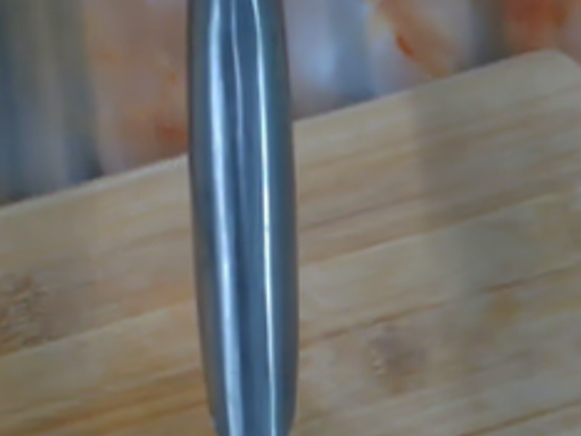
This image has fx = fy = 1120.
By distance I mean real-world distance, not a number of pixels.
The Euclidean distance from pixel (335,374) to pixel (305,56) measures 0.093 m.
The distance from the camera to pixel (480,412) is 0.304 m.
Pixel (93,282) appears at a camera distance of 0.306 m.
